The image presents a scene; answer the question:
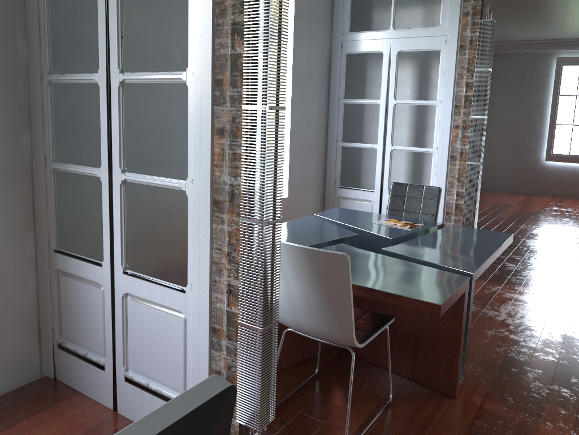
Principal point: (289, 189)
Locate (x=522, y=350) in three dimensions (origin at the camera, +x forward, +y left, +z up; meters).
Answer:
(3.25, -1.51, -1.04)

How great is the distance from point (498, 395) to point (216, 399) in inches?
107

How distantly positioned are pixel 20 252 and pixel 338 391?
1.84 metres

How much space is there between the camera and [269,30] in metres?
1.65

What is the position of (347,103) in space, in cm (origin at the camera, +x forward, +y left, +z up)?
(501, -58, 86)

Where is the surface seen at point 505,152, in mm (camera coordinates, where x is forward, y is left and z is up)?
(10351, -4460, 772)

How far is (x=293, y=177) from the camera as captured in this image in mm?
4736

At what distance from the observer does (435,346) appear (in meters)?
2.71

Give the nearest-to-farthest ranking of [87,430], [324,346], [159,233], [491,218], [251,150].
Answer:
[251,150]
[159,233]
[87,430]
[324,346]
[491,218]

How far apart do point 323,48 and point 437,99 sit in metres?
1.23

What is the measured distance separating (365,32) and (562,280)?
9.82ft

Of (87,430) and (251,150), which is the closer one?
(251,150)

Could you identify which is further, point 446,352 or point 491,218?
point 491,218

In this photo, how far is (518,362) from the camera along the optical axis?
3087 mm

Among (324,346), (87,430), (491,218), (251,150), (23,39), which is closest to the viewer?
(251,150)

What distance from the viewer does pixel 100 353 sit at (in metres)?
2.48

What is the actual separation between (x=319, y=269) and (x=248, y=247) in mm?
418

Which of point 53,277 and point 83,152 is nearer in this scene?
point 83,152

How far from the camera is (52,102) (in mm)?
2483

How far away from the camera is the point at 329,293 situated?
6.96 feet

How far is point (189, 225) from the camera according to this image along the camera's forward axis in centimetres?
202

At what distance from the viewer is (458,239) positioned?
338 centimetres

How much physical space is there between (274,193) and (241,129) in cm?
26
